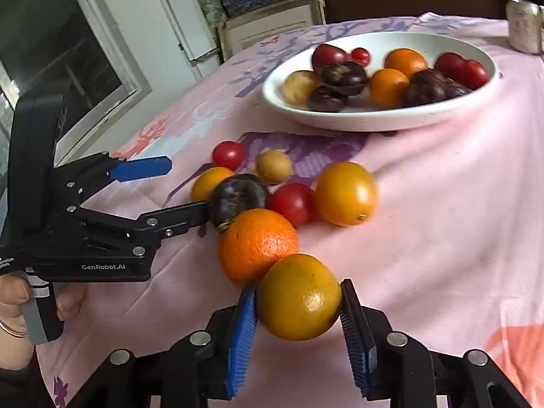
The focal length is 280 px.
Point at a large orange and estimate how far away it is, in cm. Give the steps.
Position in the image: (259, 236)
Endpoints: (222, 266), (287, 219)
Apparent size = sqrt((287 - 222)**2 + (266 - 219)**2) = 80 px
Physical size ~ 4.0 cm
Distance from the camera = focal length * physical size / apparent size = 280 * 4.0 / 80 = 14.0 cm
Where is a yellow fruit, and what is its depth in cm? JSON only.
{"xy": [299, 293], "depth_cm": 10.1}
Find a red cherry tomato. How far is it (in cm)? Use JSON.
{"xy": [229, 154], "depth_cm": 23.3}
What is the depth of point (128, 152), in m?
0.387
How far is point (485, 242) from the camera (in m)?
0.126
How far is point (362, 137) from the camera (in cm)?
22.1
